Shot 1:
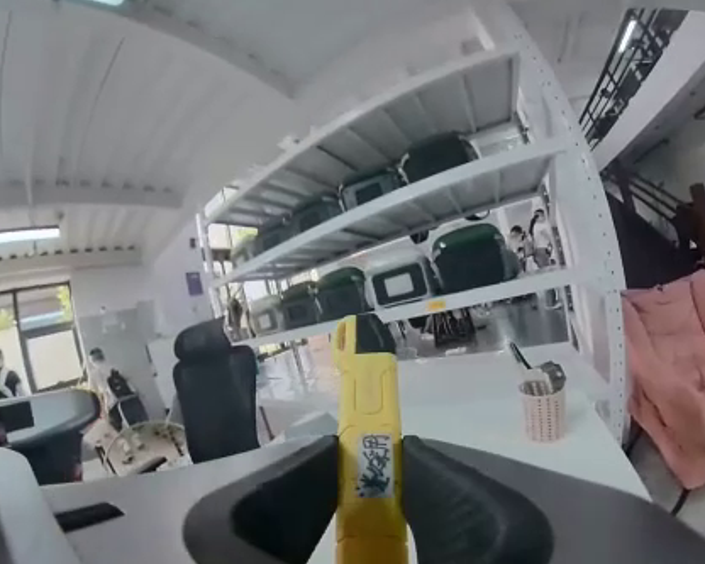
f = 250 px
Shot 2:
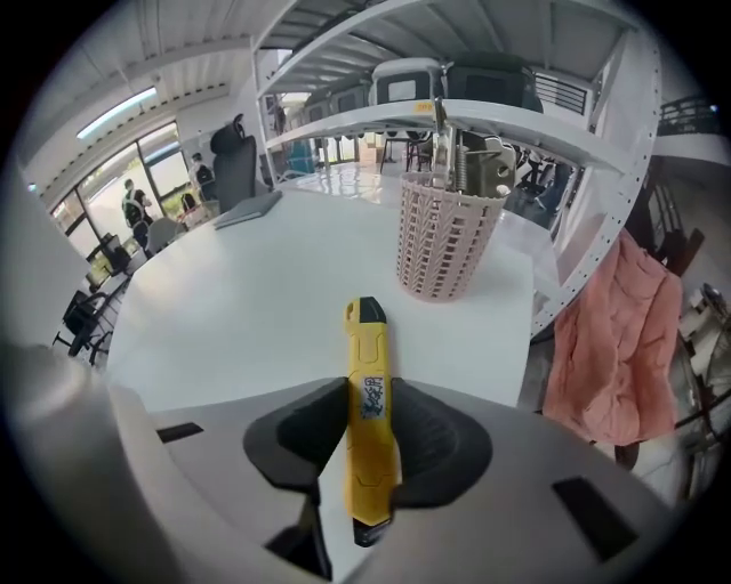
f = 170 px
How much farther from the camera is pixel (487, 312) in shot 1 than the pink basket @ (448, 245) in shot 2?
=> 15.4 feet
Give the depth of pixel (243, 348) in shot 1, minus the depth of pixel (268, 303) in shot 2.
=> 2.9 feet
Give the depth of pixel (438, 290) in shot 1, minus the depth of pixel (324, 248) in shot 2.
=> 2.8 feet
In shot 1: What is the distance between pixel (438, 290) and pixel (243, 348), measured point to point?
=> 3.0 feet
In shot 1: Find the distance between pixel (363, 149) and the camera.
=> 4.6 feet
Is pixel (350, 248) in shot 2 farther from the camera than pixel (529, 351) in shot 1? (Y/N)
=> N
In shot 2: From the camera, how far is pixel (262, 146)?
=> 9.4 feet
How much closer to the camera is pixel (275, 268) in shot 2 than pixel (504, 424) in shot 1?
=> 0.7 feet
